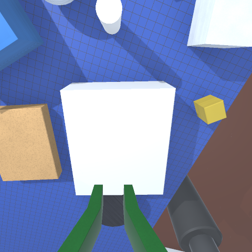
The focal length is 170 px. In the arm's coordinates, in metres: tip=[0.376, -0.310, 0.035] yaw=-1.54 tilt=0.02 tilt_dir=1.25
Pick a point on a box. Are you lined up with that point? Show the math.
Box: pixel (118, 135)
Going straight down, the gripper lands at: (115, 129)
Error right in the image ≈ 0.005 m
Error up in the image ≈ -0.008 m
Image right, in the arm's axes = (cos(yaw), sin(yaw)) = (cos(-1.54), sin(-1.54)) = (0.031, -1.000)
Image up, in the arm's axes = (-sin(yaw), cos(yaw)) = (1.000, 0.031)
Move = error right × image right + error up × image up = 0.005 × (0.031, -1.000) + (-0.008) × (1.000, 0.031) = (-0.008, -0.005) m
Target = tip + move = (0.376, -0.310) + (-0.008, -0.005) = (0.368, -0.315) m
Distance to move = √((-0.008)² + (-0.005)²) = 0.009 m
Lined up (within 0.02 m)? 0.009 < 0.02, so yes
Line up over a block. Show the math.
Block: pixel (210, 109)
Going straight down, the gripper lands at: (115, 129)
Error right in the image ≈ 0.124 m
Error up in the image ≈ 0.021 m
Image right, in the arm's axes = (cos(yaw), sin(yaw)) = (cos(-1.54), sin(-1.54)) = (0.031, -1.000)
Image up, in the arm's axes = (-sin(yaw), cos(yaw)) = (1.000, 0.031)
Move = error right × image right + error up × image up = 0.124 × (0.031, -1.000) + 0.021 × (1.000, 0.031) = (0.025, -0.123) m
Target = tip + move = (0.376, -0.310) + (0.025, -0.123) = (0.401, -0.433) m
Distance to move = √(0.025² + (-0.123)²) = 0.126 m
Already lined up (within 0.02 m)? 0.126 ≥ 0.02, so no
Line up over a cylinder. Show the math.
Cylinder: pixel (109, 14)
Going straight down, the gripper lands at: (115, 129)
Error right in the image ≈ -0.005 m
Error up in the image ≈ 0.114 m
Image right, in the arm's axes = (cos(yaw), sin(yaw)) = (cos(-1.54), sin(-1.54)) = (0.031, -1.000)
Image up, in the arm's axes = (-sin(yaw), cos(yaw)) = (1.000, 0.031)
Move = error right × image right + error up × image up = -0.005 × (0.031, -1.000) + 0.114 × (1.000, 0.031) = (0.114, 0.009) m
Target = tip + move = (0.376, -0.310) + (0.114, 0.009) = (0.490, -0.301) m
Distance to move = √(0.114² + 0.009²) = 0.114 m
Already lined up (within 0.02 m)? 0.114 ≥ 0.02, so no
